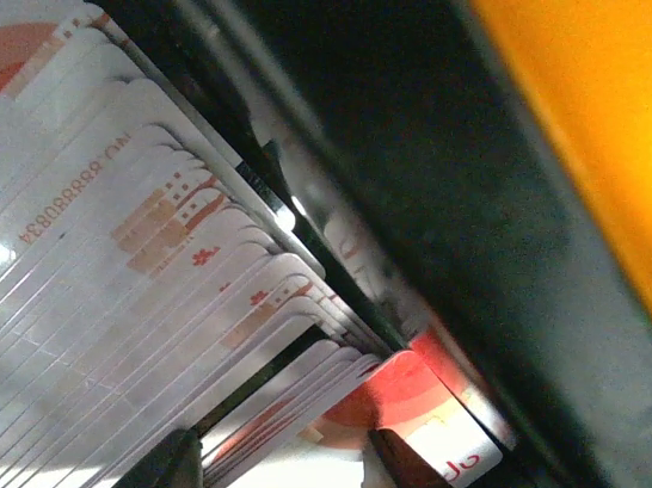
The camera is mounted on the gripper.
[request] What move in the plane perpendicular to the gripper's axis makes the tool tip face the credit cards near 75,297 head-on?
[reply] Shift it 3.8 centimetres to the left and 3.4 centimetres up.
